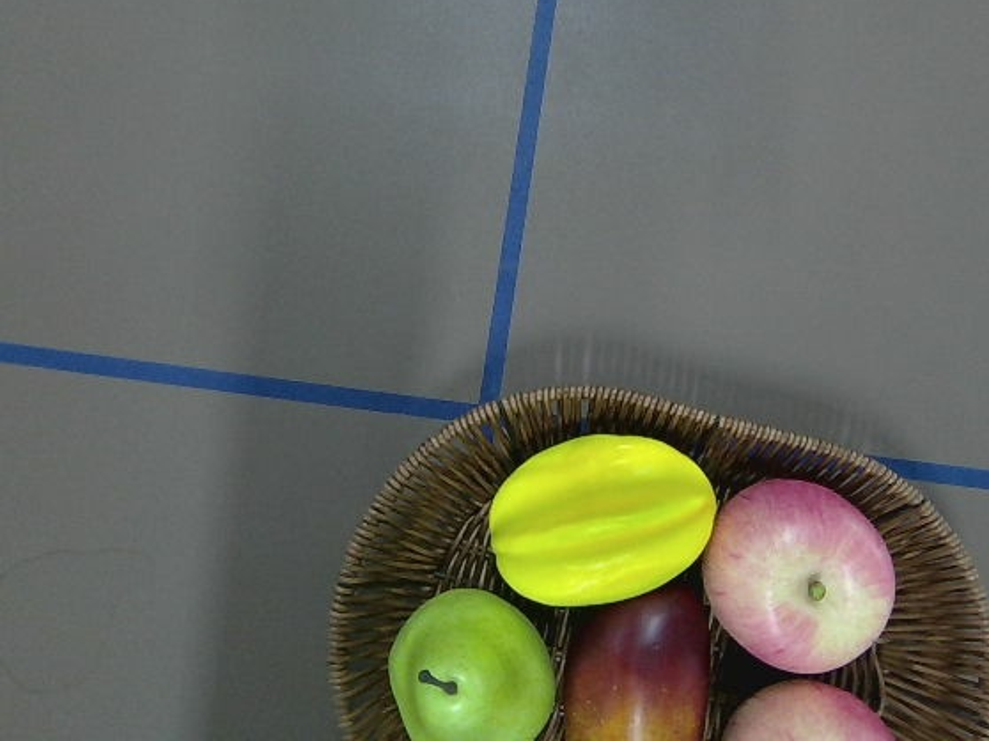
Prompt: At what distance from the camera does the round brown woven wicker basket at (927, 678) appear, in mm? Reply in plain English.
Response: The estimated depth of the round brown woven wicker basket at (927, 678) from the camera is 386 mm.

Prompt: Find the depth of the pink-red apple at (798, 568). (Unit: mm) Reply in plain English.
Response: The z-distance from the camera to the pink-red apple at (798, 568) is 349 mm.

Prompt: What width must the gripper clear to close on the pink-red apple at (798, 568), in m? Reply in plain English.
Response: In reality, the pink-red apple at (798, 568) is 0.084 m wide.

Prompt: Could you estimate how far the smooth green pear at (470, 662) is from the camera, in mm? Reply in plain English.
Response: From where the picture was taken, the smooth green pear at (470, 662) is about 344 mm away.

